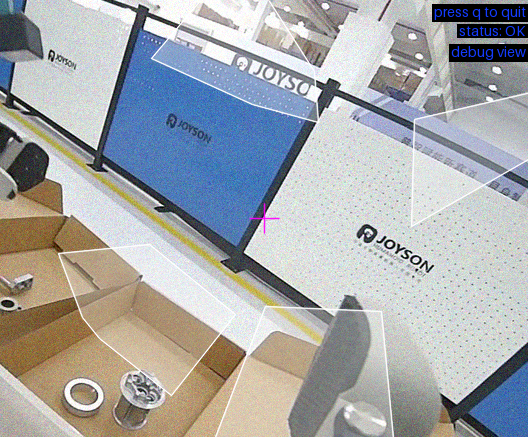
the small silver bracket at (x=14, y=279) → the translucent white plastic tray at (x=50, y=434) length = 1.0 ft
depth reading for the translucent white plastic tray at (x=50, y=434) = 0.9 ft
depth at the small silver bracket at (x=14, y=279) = 1.6 ft
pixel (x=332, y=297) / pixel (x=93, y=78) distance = 7.0 ft
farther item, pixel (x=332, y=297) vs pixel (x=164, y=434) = pixel (x=332, y=297)
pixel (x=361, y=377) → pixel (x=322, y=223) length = 6.2 ft
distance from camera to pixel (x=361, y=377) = 0.3 ft
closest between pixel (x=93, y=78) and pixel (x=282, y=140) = pixel (x=282, y=140)
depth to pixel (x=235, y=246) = 6.9 ft
